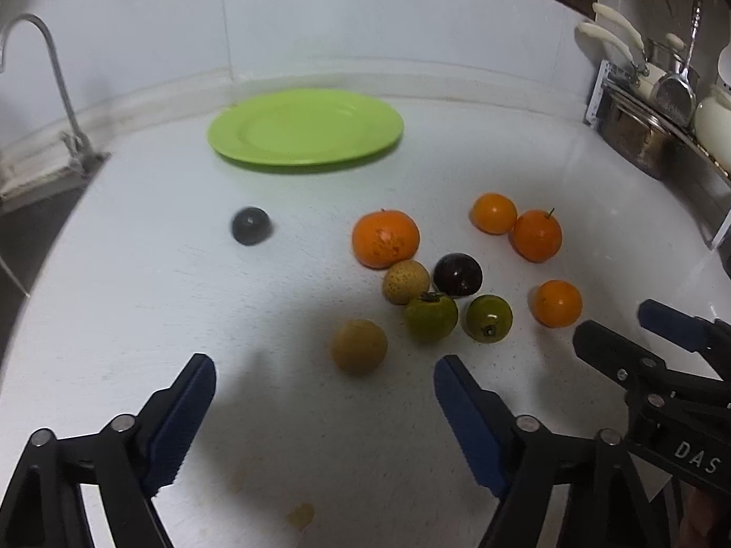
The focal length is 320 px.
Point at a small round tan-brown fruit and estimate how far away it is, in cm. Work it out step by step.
Location: (359, 343)
Edge pixels: (330, 347), (387, 347)
Size in pixels = 387 - 330 = 57 px
Actual size ≈ 2.7 cm
Depth = focal length · actual size / size in pixels = 320 · 2.7 / 57 = 15.2 cm
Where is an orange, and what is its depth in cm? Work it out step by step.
Location: (385, 236)
Edge pixels: (353, 248), (417, 228)
Size in pixels = √((417 - 353)² + (248 - 228)²) = 67 px
Actual size ≈ 4.1 cm
Depth = focal length · actual size / size in pixels = 320 · 4.1 / 67 = 19.6 cm
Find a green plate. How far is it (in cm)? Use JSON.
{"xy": [292, 127], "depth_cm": 34.7}
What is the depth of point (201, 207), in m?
0.258
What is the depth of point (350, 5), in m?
0.336
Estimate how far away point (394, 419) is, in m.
0.144
